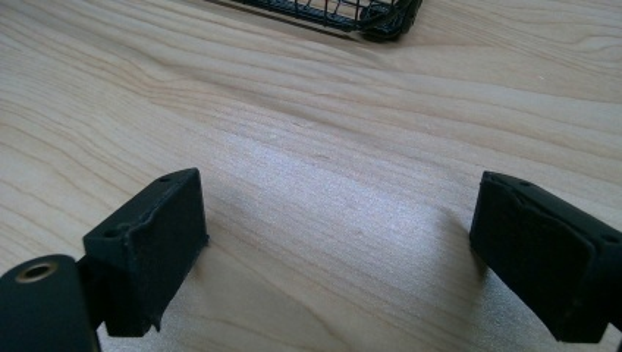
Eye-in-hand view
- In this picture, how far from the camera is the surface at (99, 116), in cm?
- I'd estimate 12 cm.
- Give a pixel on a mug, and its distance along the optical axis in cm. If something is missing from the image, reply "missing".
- missing
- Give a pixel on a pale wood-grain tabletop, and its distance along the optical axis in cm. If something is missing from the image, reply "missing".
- (308, 132), 12 cm
